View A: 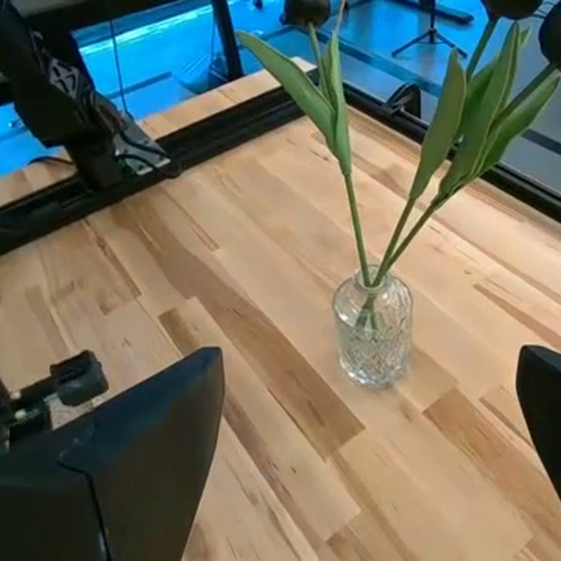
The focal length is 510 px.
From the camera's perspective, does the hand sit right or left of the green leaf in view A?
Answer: left
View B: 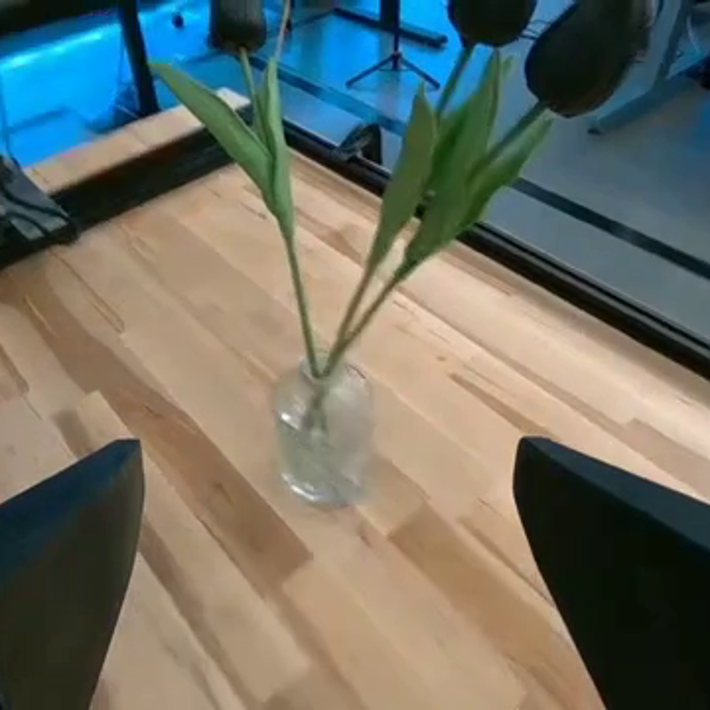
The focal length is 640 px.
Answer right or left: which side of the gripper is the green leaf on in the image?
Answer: left
